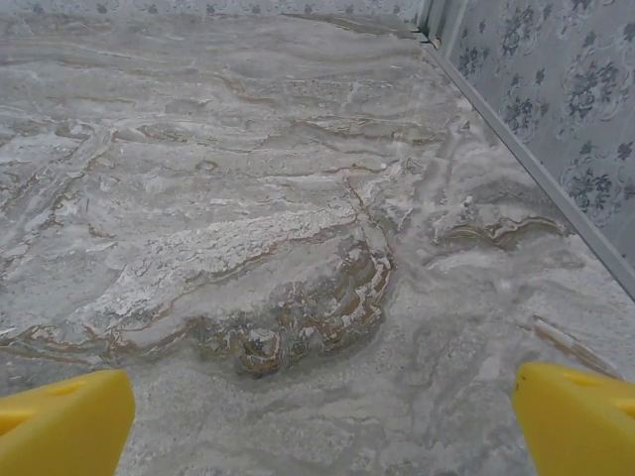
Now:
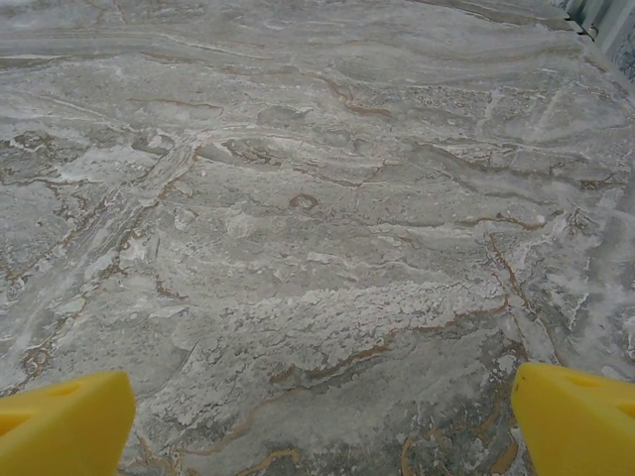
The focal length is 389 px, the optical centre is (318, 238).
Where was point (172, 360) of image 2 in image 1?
[107, 277]
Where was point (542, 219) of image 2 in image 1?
[384, 166]
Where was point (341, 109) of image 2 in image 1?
[235, 99]
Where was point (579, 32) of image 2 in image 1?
[424, 41]
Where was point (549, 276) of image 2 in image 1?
[386, 200]
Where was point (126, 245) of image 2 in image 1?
[59, 205]
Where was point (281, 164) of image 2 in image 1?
[187, 140]
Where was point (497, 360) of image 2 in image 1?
[348, 252]
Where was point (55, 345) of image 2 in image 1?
[5, 278]
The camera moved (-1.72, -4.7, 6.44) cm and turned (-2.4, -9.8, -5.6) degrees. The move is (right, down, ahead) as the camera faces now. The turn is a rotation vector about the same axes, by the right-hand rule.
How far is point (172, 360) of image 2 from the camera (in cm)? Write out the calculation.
In image 1: (107, 277)
Lens distortion: small
Without the rotation = (107, 277) rotated by (2.4, 9.8, 5.6) degrees = (185, 242)
Shift in y = 242 - 360 = -118 px
Pixels from centre = 242 - 238 = 4 px
Depth = (focal length · move down - pixels from centre · move ahead) / shift = (389 · (-4.7) - 4 · 6.44) / (-118) = (-1828.3 - 25.76) / (-118) = -1854.06 / (-118) = 15.7 cm
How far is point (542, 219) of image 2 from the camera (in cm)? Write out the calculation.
In image 1: (384, 166)
Lens distortion: small
Without the rotation = (384, 166) rotated by (2.4, 9.8, 5.6) degrees = (464, 156)
Shift in x = 464 - 542 = -78 px
Pixels from centre = 464 - 318 = 146 px
Depth = (focal length · move right - pixels from centre · move ahead) / shift = (389 · (-1.72) - 146 · 6.44) / (-78) = (-669.08 - 940.24) / (-78) = -1609.32 / (-78) = 20.6 cm
